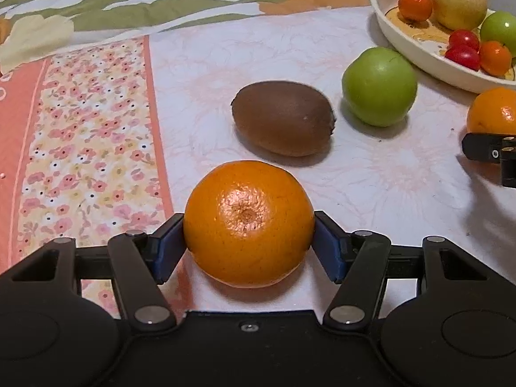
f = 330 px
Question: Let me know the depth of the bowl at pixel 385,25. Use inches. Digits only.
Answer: 10.5

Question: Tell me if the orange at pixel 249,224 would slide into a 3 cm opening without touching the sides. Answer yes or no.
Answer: no

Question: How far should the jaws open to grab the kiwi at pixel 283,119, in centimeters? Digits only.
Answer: 6.3

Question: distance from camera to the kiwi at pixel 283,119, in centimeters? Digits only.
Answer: 18.9

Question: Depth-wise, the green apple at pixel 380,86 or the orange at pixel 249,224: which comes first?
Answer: orange

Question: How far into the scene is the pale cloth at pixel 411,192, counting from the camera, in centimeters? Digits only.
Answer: 19.1

